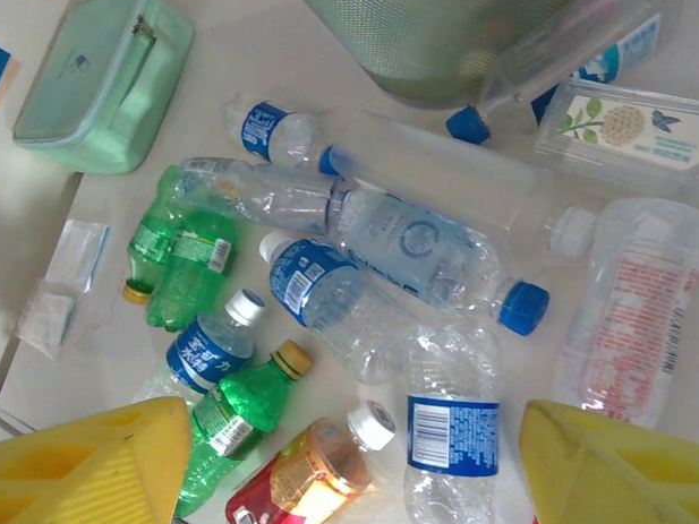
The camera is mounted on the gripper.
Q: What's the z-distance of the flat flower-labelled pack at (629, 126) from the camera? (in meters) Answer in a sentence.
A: By my estimate, the flat flower-labelled pack at (629, 126) is 0.252 m from the camera.
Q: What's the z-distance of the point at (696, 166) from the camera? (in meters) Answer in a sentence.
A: By my estimate, the point at (696, 166) is 0.236 m from the camera.
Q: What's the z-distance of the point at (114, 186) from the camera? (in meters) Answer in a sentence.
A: By my estimate, the point at (114, 186) is 0.640 m from the camera.
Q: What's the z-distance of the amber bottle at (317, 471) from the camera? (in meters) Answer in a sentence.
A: By my estimate, the amber bottle at (317, 471) is 0.288 m from the camera.
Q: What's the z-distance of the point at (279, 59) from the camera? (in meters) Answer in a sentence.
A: By my estimate, the point at (279, 59) is 0.536 m from the camera.
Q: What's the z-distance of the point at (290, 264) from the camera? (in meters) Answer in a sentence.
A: By my estimate, the point at (290, 264) is 0.344 m from the camera.
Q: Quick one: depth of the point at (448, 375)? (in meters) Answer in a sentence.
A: The camera is separated from the point at (448, 375) by 0.269 m.
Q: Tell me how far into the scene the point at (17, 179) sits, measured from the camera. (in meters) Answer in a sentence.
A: Measured from the camera, the point at (17, 179) is 0.677 m away.
